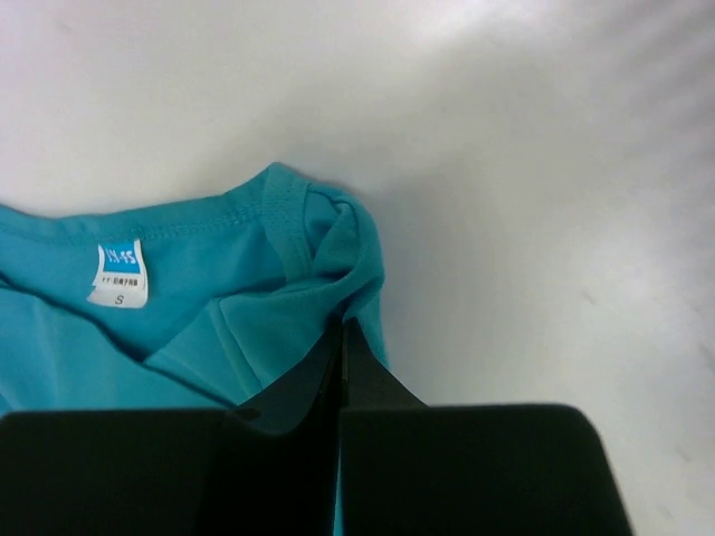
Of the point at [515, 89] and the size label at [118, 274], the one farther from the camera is the size label at [118, 274].
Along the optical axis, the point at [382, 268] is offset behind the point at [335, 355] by 0.048 meters.
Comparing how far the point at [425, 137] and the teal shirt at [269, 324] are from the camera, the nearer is the point at [425, 137].
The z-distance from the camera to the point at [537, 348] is 0.157 meters.
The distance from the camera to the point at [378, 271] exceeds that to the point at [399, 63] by 0.028 meters.
